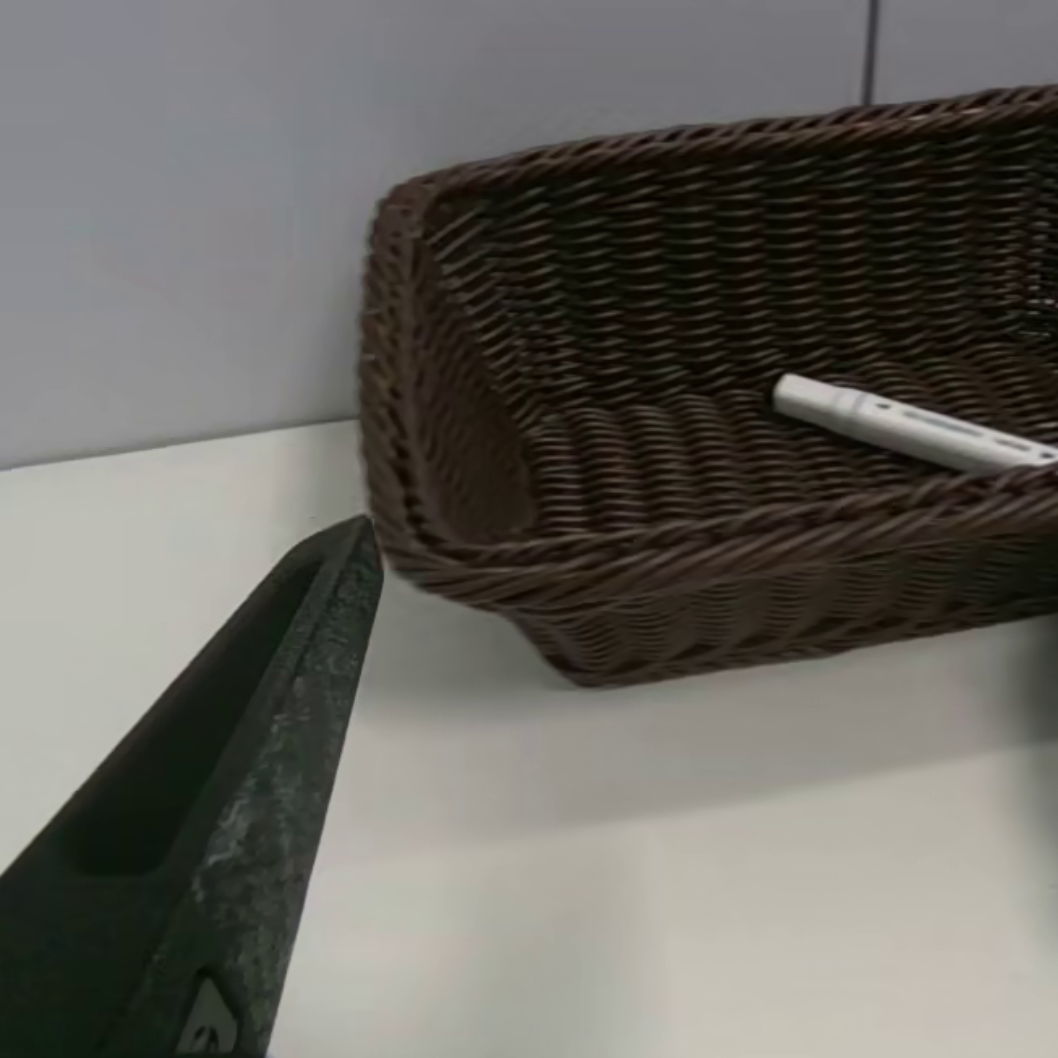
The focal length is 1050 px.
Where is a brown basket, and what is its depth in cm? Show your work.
Position in the image: (1028, 256)
Opposite edges: (864, 107), (939, 630)
Size in the image = sqrt((939 - 864)^2 + (630 - 107)^2) = 528 px
Actual size ≈ 19.1 cm
Distance from the camera = focal length * actual size / size in the image = 1050 * 19.1 / 528 = 38.0 cm
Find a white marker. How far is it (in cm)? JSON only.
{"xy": [898, 426], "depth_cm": 38.4}
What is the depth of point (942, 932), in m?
0.29
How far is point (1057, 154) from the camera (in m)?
0.39
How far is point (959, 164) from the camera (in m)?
0.39
